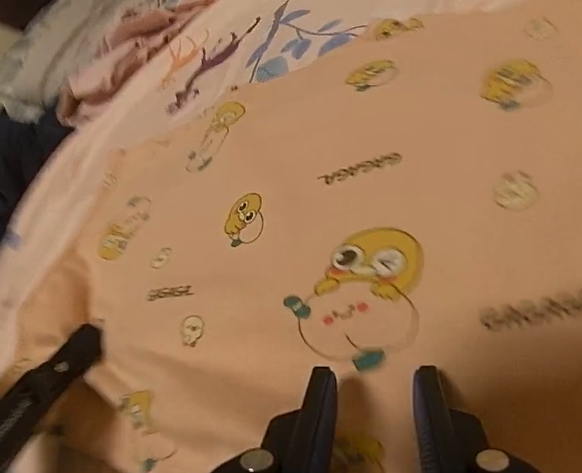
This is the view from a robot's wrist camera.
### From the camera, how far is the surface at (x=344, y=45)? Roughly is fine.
25 cm

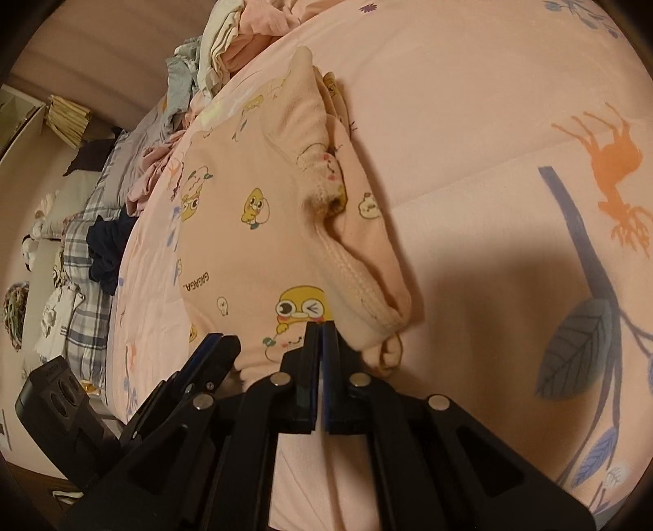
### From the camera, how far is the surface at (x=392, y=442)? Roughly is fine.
5 cm

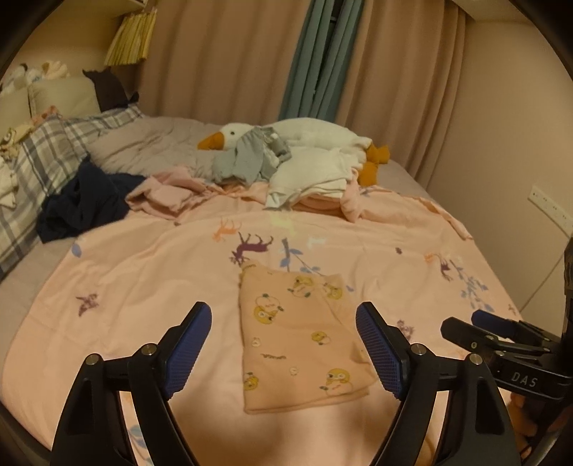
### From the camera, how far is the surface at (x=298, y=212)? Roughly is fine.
61 cm

